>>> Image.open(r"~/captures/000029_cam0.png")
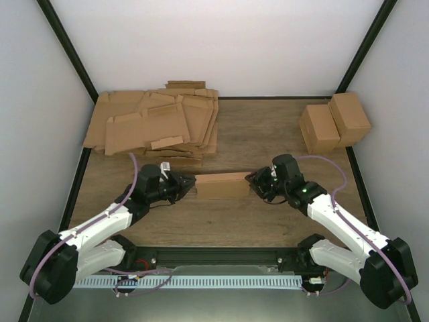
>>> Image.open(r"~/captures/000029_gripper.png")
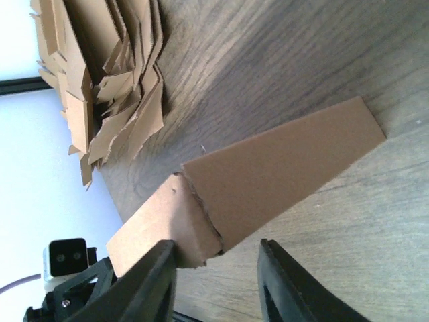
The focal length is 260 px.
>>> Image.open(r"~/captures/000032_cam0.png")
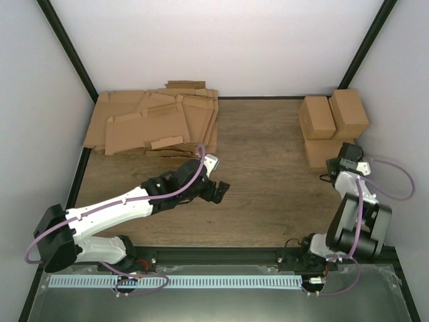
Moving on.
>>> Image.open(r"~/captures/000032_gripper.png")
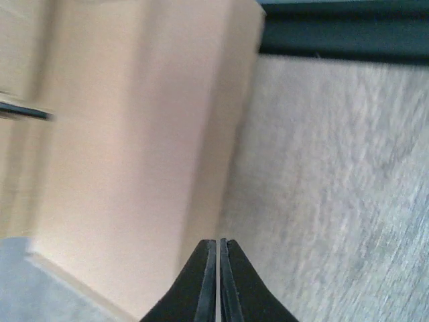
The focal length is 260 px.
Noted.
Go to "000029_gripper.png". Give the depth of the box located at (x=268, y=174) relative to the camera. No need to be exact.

The box located at (x=268, y=174) appears at a camera distance of 4 inches.

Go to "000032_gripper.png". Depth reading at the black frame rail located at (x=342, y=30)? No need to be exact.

The distance between the camera and the black frame rail located at (x=342, y=30) comes out to 5 inches.

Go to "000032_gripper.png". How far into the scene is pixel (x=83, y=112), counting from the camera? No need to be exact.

The camera is separated from pixel (x=83, y=112) by 7 inches.

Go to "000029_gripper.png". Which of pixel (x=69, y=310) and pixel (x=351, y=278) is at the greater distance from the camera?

Between pixel (x=351, y=278) and pixel (x=69, y=310), the one that lies farther from the camera is pixel (x=69, y=310).

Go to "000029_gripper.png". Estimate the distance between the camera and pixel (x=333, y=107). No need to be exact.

Seen from the camera, pixel (x=333, y=107) lies at a depth of 5 inches.

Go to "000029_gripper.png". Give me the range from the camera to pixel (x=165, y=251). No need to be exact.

Pixel (x=165, y=251) lies at roughly 3 inches from the camera.

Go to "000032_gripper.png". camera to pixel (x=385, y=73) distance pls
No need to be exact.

Measured from the camera, pixel (x=385, y=73) is 5 inches away.

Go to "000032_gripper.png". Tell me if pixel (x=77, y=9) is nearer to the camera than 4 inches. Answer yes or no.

no

